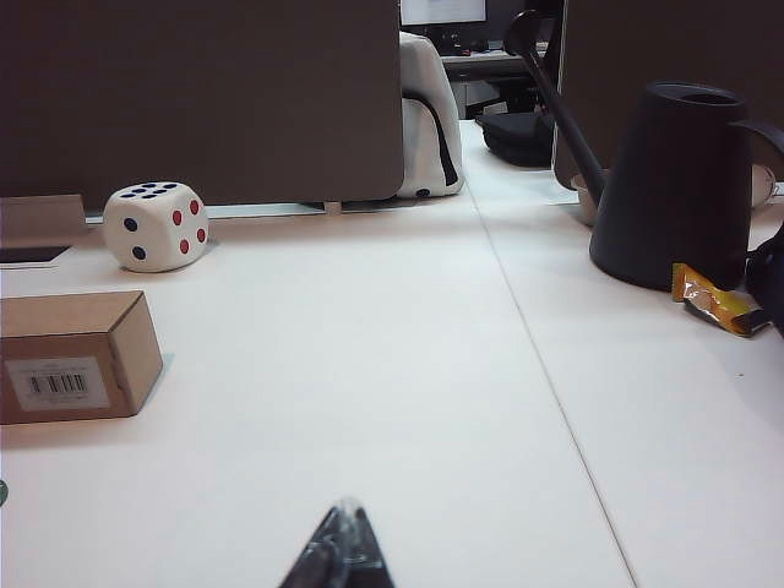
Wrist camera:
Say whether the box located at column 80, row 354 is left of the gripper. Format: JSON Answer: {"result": true}
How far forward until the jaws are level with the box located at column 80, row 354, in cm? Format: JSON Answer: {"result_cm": 22.4}
